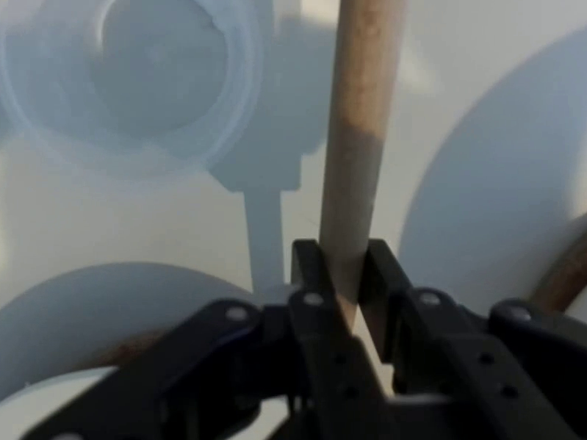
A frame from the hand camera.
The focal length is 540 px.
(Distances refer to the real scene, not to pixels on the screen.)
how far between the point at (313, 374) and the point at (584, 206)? 19 centimeters.
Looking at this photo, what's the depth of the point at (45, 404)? 22 centimeters.
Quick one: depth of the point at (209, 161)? 21 centimeters.
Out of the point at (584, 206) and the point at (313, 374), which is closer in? The point at (313, 374).
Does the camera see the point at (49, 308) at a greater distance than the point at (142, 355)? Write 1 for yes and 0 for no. 1
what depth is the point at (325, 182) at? 15 centimeters.
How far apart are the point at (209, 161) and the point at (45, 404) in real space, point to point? 13 centimeters.
